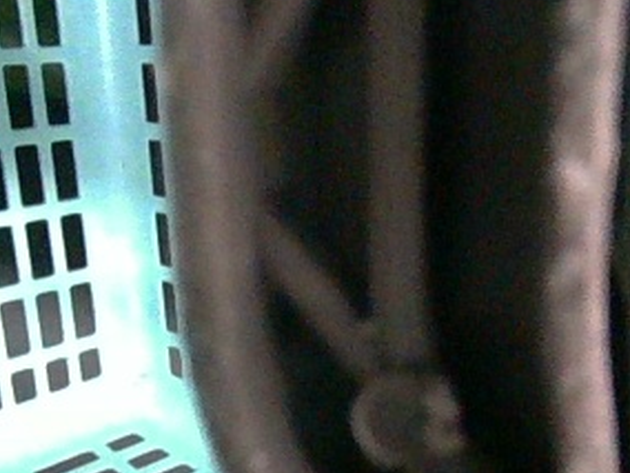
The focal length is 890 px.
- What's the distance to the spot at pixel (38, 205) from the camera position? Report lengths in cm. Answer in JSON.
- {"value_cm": 33.5}
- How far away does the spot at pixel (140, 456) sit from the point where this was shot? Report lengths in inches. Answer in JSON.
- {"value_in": 13.3}
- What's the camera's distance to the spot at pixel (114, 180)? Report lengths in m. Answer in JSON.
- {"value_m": 0.347}
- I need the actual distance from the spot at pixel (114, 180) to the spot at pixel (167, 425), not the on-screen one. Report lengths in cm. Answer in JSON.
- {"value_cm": 9.6}
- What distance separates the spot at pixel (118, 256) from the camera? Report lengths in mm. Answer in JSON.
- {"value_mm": 356}
